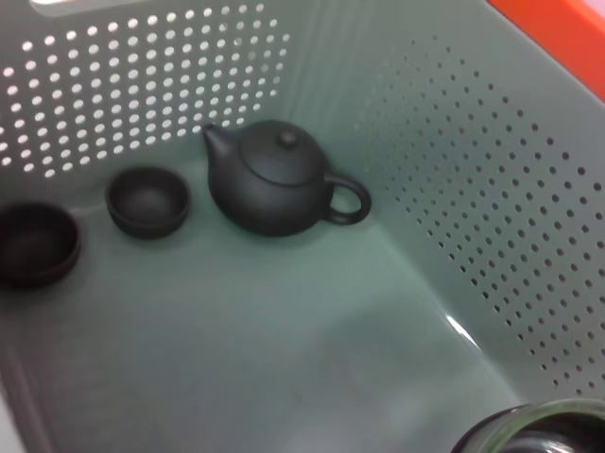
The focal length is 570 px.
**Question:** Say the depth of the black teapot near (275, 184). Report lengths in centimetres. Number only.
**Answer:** 32.5

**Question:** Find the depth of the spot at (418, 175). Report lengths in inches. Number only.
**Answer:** 13.3

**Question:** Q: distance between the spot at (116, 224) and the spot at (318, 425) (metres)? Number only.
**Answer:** 0.156

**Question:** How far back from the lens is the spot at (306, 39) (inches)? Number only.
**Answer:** 13.2

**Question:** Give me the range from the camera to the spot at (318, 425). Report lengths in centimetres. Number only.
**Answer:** 29.8

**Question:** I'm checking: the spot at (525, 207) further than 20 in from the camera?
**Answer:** Nope

